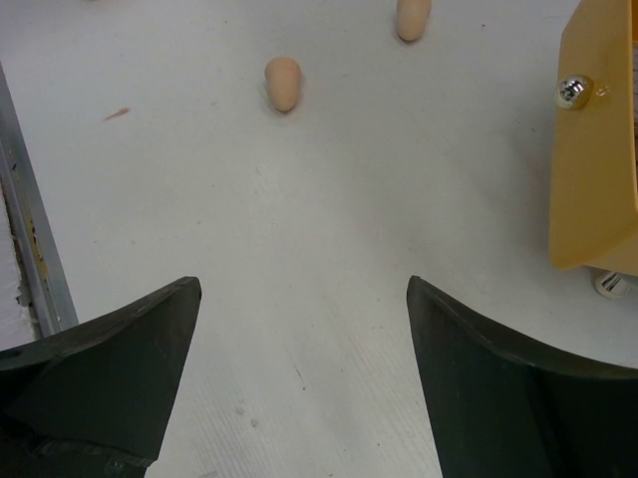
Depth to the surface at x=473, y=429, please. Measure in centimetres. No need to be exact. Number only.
9

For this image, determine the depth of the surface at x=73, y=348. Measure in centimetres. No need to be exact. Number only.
8

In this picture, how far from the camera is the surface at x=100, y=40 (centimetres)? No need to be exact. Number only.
47

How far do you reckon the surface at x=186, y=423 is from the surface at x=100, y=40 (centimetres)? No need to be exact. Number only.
46

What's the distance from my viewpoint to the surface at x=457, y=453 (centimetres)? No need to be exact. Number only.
10

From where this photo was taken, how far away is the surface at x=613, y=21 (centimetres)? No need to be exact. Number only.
24

